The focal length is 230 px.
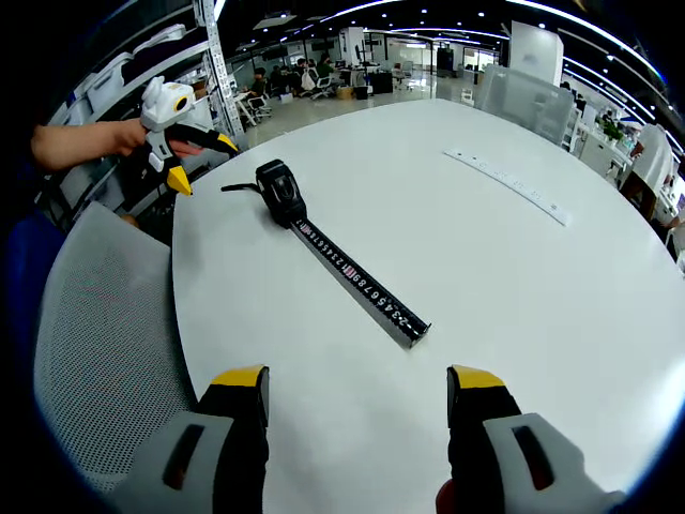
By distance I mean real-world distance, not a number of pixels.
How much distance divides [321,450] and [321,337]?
11.2 centimetres

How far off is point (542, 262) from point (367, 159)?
36.7cm

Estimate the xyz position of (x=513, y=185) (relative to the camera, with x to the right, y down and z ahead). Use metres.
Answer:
(0.316, -0.150, 0.342)

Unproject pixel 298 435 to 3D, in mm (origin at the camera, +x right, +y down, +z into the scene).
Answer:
(-47, 153, 155)

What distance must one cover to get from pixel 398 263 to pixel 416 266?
0.021 m

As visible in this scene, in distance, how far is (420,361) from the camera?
18.9cm

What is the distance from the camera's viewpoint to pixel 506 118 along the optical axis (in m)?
0.689

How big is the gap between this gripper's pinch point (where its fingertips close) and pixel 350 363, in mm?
77

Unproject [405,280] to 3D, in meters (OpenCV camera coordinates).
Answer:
(0.059, 0.019, 0.245)

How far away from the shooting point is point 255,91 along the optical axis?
3.362 metres

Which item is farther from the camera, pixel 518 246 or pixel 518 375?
pixel 518 246

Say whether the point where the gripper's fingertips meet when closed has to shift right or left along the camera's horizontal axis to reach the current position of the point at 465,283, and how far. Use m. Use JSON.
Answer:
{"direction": "right", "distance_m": 0.124}

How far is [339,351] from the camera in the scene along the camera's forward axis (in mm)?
204

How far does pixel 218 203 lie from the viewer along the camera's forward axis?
39.9 centimetres

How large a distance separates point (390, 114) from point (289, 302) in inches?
27.41

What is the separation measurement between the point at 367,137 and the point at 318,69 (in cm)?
534.6

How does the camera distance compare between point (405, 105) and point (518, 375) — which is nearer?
point (518, 375)

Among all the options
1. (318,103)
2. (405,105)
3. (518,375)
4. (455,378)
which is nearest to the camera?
(455,378)

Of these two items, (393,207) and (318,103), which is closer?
(393,207)

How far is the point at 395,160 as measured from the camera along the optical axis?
41.3cm

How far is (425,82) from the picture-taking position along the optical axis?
13.899 feet

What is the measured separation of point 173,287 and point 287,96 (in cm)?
589.5

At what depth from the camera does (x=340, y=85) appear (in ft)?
12.984

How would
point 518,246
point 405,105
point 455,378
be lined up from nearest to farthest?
point 455,378 → point 518,246 → point 405,105

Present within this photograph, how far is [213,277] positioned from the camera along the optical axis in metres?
0.277

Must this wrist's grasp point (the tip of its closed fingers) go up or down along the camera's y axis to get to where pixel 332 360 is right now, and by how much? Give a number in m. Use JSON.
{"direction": "down", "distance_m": 0.030}

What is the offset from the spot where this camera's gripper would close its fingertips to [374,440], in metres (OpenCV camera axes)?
(0.016, 0.089, 0.023)
